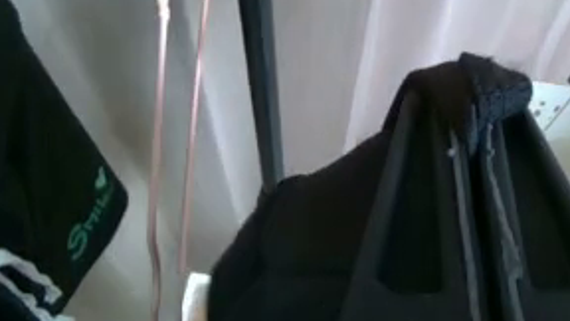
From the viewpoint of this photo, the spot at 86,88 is 28.7in away.
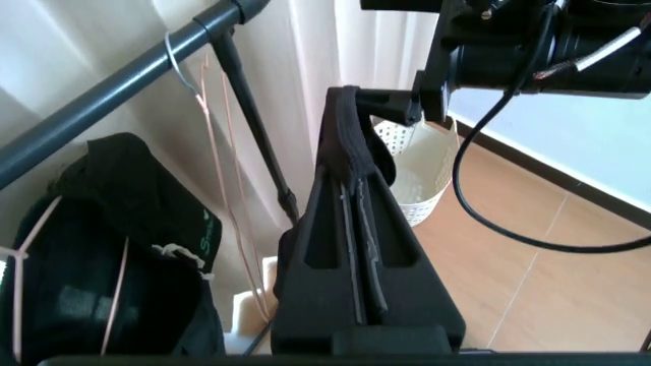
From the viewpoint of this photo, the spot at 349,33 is 34.5in away.
